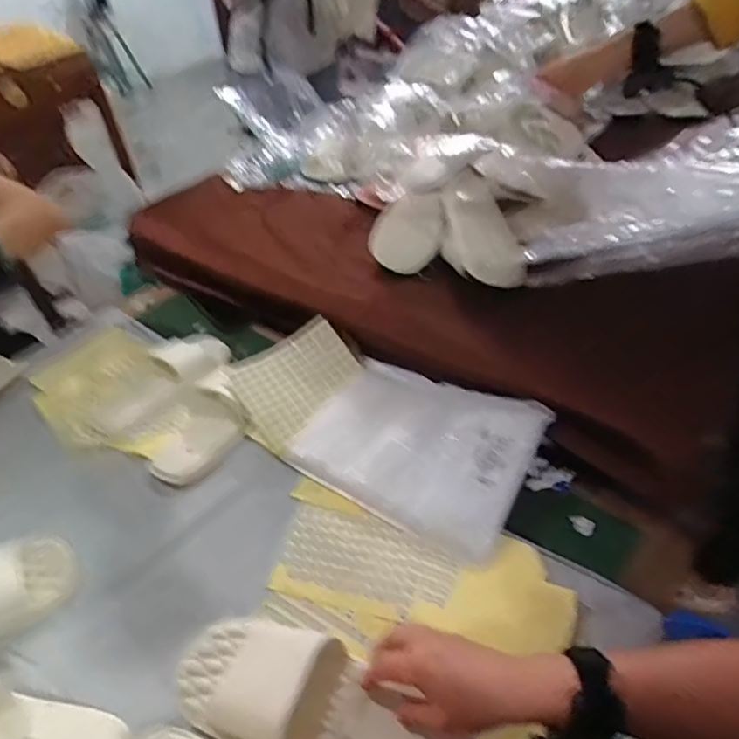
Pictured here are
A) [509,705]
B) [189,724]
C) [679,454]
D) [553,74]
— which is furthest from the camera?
[679,454]

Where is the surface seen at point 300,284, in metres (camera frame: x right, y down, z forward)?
(-0.108, -0.129, 0.864)

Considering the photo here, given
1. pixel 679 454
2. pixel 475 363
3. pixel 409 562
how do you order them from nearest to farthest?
1. pixel 409 562
2. pixel 475 363
3. pixel 679 454

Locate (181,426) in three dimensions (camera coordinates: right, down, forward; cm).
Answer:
(-26.2, 8.0, 75.8)

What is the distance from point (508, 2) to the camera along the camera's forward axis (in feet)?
4.38

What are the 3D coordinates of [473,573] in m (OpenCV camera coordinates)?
(0.108, 0.212, 0.572)

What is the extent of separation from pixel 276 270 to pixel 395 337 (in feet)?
0.80

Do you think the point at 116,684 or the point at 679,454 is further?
the point at 679,454

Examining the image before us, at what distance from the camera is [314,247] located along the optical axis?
0.93 meters

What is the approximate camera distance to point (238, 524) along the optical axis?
63.9cm

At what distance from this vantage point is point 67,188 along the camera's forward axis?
135.5cm

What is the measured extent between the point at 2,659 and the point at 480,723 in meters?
0.48

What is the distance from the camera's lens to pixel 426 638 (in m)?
0.47

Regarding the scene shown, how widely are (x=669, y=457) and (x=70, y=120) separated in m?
1.62

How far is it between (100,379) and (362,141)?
27.13 inches

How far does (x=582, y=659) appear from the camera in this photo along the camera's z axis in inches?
16.63

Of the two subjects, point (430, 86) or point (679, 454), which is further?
point (679, 454)

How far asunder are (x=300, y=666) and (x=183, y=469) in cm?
30.5

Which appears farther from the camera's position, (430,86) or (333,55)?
(333,55)

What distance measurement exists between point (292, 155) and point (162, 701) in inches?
37.76

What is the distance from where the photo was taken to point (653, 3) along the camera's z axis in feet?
3.97

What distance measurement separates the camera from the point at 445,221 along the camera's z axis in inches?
32.79

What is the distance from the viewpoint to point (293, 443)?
0.70 m
